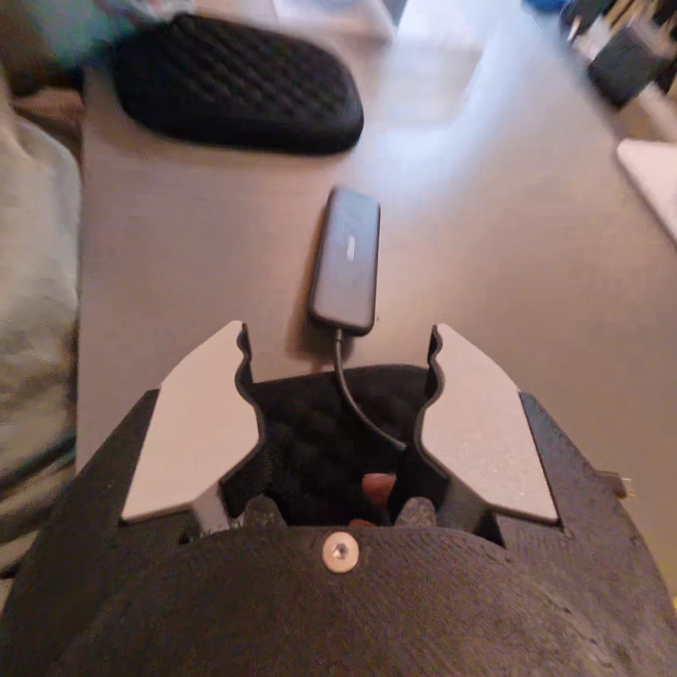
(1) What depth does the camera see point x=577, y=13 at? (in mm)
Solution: 468 mm
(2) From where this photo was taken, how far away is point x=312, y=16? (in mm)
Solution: 313 mm
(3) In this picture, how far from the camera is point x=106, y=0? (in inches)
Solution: 7.7 in
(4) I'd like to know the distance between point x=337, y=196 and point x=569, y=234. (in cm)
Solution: 23.4 cm
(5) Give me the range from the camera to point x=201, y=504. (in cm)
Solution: 6.1 cm
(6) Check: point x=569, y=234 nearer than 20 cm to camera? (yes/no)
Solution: no
